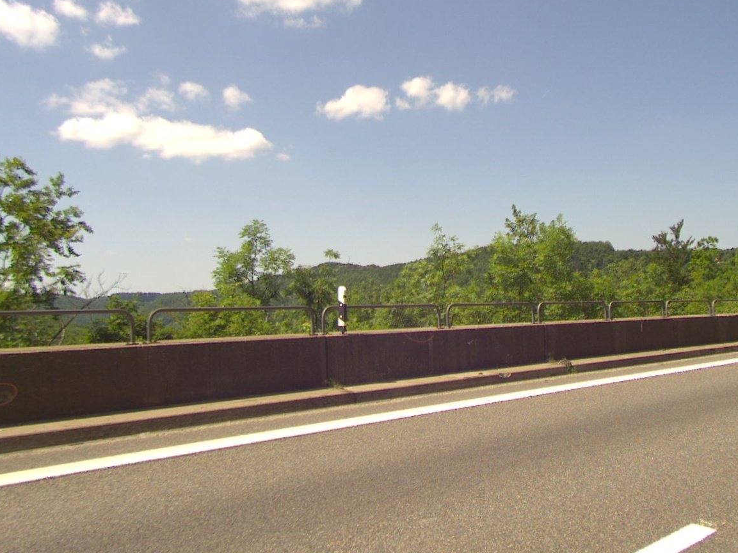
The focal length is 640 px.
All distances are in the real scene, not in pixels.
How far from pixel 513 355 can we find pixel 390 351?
2.88m

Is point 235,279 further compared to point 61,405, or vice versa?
point 235,279

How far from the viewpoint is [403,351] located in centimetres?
976

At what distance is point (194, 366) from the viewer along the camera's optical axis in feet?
25.3

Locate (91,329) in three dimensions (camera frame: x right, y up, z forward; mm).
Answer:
(-5830, -1081, 13590)

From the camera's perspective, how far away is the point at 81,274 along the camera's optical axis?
14.0m

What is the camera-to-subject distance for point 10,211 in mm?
15054

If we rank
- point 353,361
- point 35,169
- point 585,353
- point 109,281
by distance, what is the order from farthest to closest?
1. point 109,281
2. point 35,169
3. point 585,353
4. point 353,361

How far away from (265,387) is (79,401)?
225 cm

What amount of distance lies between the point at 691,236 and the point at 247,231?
38.4 metres

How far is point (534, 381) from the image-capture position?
392 inches

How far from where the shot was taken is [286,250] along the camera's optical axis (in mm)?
19667

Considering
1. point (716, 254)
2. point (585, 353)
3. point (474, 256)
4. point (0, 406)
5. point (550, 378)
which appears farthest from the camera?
point (716, 254)

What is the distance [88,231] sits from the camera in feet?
58.8

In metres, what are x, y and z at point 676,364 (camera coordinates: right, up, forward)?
(6.07, -1.68, 12.28)

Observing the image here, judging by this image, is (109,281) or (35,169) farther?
(109,281)

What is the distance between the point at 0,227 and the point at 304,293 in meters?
8.33

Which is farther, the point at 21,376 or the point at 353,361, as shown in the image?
the point at 353,361

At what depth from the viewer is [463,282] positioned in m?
20.7

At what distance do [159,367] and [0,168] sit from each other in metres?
10.1

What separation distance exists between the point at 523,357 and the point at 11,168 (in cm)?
1122

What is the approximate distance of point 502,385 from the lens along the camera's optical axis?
960cm

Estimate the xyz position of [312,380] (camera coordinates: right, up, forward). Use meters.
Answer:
(-0.78, -1.37, 8.72)
